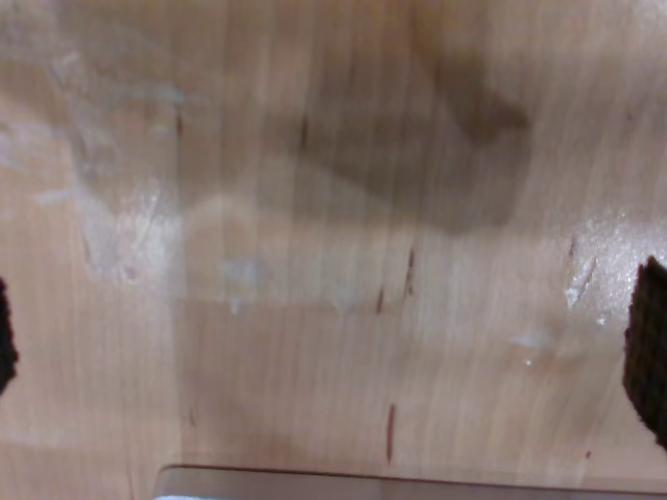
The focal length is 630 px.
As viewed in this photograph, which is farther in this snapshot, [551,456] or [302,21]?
[551,456]

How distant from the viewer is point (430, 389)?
14.4 cm

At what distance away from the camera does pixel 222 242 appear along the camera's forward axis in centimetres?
12.6

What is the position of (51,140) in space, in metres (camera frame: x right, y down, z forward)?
(-0.053, -0.020, 0.117)

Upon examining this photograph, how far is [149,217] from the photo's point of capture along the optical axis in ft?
0.407

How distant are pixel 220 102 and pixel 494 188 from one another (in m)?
0.052

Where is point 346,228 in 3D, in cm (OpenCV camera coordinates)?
(0.1, -0.4, 12.4)

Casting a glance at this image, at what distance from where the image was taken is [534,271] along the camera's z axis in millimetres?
128

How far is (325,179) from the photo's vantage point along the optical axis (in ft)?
0.391

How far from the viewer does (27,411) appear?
150mm

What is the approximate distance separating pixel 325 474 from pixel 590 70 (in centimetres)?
11.0

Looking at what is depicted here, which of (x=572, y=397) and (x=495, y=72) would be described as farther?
(x=572, y=397)

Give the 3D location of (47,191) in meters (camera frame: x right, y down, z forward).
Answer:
(-0.056, -0.011, 0.122)

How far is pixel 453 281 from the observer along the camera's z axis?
13.0 cm

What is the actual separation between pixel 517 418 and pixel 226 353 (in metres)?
0.068

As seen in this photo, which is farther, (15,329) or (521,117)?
(15,329)

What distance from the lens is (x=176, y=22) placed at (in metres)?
0.106

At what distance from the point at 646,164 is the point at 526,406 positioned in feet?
0.199

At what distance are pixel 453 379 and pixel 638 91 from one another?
70 mm

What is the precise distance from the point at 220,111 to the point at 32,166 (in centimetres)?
3.7

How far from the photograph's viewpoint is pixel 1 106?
0.113 m
